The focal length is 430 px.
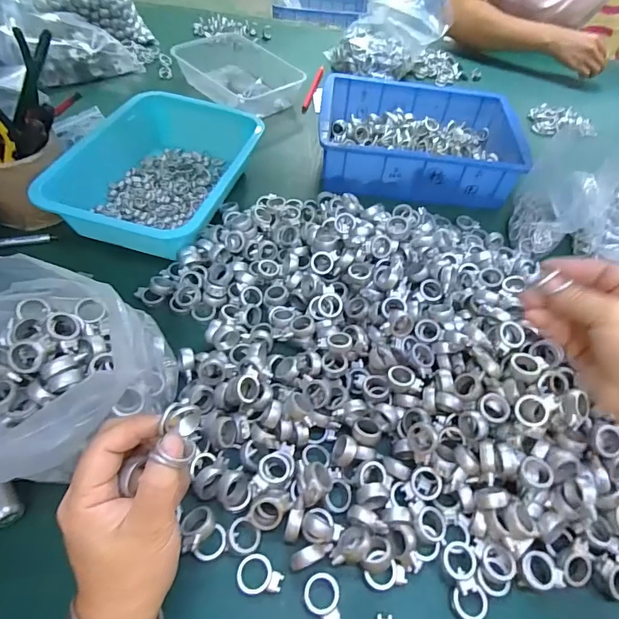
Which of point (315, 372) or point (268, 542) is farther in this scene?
point (315, 372)

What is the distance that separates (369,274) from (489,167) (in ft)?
0.874

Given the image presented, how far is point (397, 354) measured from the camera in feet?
1.385

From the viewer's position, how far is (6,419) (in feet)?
1.126

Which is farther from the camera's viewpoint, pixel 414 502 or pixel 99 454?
pixel 414 502

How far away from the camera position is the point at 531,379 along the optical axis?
14.43 inches

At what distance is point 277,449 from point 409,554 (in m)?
0.132

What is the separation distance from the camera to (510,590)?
33.4 cm

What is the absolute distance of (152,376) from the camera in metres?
0.390

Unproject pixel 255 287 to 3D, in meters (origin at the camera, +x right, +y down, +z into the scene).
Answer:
(-0.060, -0.027, 0.489)

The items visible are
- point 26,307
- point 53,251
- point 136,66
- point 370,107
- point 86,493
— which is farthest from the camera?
point 136,66

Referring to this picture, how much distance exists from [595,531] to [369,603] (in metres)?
0.199

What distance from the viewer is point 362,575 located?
339 millimetres

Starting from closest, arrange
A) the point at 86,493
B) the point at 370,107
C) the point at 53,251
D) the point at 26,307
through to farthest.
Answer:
1. the point at 86,493
2. the point at 26,307
3. the point at 53,251
4. the point at 370,107

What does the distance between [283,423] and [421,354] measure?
15.1cm

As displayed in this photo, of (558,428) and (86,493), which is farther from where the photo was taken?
(558,428)

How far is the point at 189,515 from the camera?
13.93 inches

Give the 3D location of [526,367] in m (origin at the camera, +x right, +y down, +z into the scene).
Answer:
(0.199, 0.052, 0.382)

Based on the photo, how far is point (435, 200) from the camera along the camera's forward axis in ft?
2.036

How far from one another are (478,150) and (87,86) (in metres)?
0.672

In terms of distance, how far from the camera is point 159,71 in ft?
2.515

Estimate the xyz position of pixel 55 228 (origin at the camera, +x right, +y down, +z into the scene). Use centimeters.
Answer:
(-30.0, -9.7, 52.1)

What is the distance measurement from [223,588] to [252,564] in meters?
0.025
